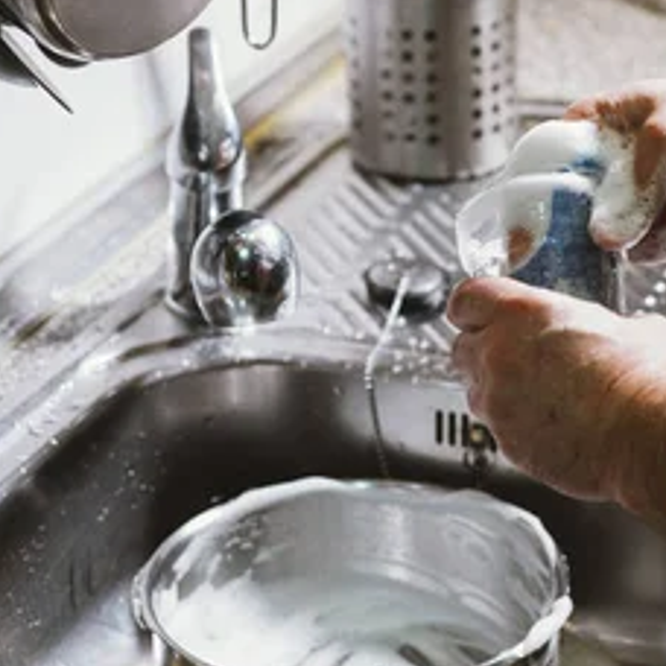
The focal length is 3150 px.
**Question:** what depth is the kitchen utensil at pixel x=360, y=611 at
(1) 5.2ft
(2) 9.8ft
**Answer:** 1

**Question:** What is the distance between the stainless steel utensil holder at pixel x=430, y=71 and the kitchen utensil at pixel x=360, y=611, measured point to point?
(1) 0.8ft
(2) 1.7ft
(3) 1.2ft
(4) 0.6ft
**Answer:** 3

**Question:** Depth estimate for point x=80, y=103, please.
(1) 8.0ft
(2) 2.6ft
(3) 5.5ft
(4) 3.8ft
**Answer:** 3

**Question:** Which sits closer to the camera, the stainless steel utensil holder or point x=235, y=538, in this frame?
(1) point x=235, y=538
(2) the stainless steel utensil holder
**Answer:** 1

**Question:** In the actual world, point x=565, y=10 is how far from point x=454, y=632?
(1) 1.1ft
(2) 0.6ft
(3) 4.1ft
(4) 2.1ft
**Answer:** 4

